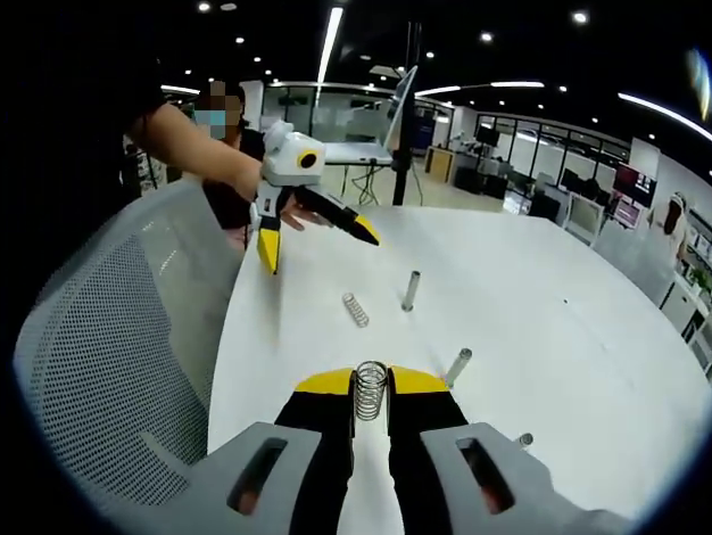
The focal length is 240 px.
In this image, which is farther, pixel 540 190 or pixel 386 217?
pixel 540 190

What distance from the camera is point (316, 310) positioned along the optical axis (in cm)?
30.6

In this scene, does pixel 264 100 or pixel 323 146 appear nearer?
pixel 323 146

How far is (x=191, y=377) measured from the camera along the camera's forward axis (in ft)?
0.637

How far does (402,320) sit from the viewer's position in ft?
0.993

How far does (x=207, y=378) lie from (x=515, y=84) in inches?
228.00

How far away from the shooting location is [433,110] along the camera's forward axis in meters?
4.975

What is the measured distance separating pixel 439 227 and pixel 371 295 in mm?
351

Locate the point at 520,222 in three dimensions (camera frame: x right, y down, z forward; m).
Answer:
(0.632, -0.172, 0.763)

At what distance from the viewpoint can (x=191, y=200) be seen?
29.1cm

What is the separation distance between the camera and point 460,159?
172.99 inches

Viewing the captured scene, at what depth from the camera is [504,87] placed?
3.358m

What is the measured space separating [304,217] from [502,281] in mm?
372

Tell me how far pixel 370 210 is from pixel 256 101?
575.0 centimetres

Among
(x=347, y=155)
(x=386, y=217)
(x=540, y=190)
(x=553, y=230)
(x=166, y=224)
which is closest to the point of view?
(x=166, y=224)

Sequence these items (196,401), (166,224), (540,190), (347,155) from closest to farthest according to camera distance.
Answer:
(196,401)
(166,224)
(347,155)
(540,190)

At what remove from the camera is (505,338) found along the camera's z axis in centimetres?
27.6

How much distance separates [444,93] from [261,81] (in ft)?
14.947

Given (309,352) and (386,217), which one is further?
(386,217)

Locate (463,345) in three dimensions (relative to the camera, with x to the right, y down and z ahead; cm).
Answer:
(13.3, 9.7, 26.7)

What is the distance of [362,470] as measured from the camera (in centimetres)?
14.3

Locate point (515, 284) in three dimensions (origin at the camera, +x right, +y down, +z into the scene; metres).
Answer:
(0.309, 0.033, 0.394)

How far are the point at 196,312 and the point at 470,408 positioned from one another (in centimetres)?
32.5
